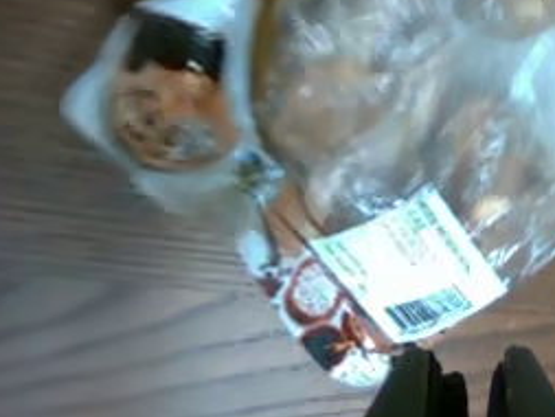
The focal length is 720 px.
- 3D distance between the spot at (400, 211) and the spot at (23, 132): 4.0 inches
- closest to lens, the spot at (422, 95) or the spot at (286, 361): the spot at (422, 95)
- the spot at (104, 310) camera depth: 9.2 inches
- distance from camera to the spot at (400, 211): 7.1 inches
- the spot at (426, 205) camera depth: 7.1 inches
